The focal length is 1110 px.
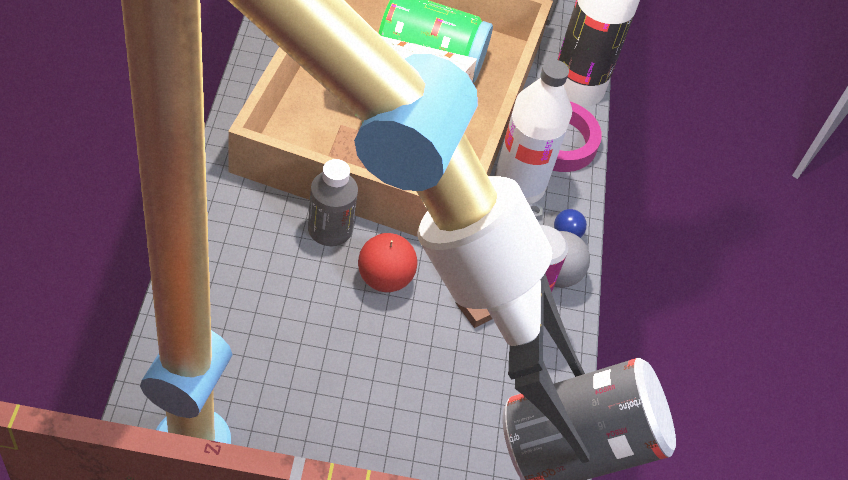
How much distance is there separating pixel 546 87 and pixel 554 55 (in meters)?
0.32

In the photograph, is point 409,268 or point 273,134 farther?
point 273,134

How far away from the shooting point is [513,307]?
72.5cm

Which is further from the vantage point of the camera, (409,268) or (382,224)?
(382,224)

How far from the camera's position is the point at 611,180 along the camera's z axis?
96.63 inches

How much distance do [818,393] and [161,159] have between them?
177.7 cm

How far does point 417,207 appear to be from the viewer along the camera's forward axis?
51.12 inches

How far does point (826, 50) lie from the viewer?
281.5 centimetres

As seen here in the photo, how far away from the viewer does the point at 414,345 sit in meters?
1.25

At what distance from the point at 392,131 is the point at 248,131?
675mm

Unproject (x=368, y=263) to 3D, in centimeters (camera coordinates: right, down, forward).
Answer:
(-6.2, 2.6, 124.6)

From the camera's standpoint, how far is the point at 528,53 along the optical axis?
1.45 metres

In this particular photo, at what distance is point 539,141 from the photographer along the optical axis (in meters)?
1.30

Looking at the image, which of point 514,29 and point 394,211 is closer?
point 394,211

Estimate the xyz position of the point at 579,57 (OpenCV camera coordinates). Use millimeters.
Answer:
(202, -237, 1445)

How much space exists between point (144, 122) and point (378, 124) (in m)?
0.16

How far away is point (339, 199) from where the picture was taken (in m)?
1.25
